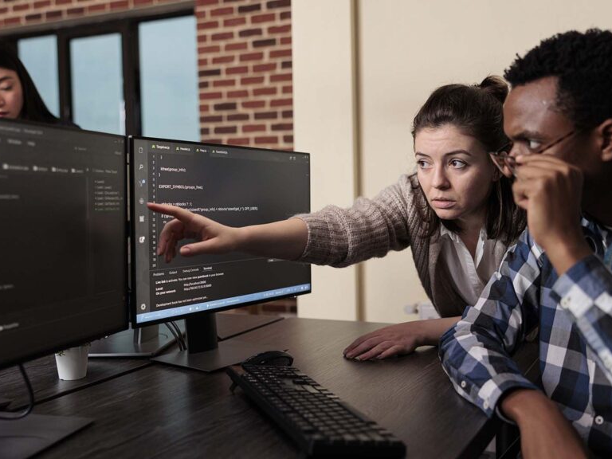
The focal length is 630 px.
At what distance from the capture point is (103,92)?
15.4 ft

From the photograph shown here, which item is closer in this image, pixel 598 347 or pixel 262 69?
pixel 598 347

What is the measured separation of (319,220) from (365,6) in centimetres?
182

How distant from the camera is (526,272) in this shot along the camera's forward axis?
1.28m

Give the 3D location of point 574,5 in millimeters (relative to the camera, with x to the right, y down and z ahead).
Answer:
(1136, -950, 2635)

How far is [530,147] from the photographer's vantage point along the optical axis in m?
1.07

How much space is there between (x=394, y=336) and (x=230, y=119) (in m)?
2.67

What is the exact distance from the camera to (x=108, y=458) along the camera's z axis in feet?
2.90

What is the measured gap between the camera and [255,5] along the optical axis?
12.3 ft

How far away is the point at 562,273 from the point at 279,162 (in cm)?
79

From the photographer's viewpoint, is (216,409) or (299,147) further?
(299,147)

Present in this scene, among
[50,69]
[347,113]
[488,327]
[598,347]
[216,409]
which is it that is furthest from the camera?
[50,69]

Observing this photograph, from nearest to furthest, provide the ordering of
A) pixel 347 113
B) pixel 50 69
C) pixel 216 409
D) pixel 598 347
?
pixel 598 347
pixel 216 409
pixel 347 113
pixel 50 69

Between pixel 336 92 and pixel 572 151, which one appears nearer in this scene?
pixel 572 151

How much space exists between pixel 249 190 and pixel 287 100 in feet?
7.76

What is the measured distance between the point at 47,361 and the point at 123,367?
0.19 metres

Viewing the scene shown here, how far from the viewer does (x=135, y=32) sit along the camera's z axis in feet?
14.7

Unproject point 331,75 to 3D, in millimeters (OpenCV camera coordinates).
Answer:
(123, -755, 3074)

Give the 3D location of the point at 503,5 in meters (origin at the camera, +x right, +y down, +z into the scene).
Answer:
(0.87, -0.99, 2.75)

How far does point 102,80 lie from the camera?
469 centimetres

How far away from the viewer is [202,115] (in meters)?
3.95

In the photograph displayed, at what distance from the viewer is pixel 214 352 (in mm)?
1459

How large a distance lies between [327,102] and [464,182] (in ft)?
5.27
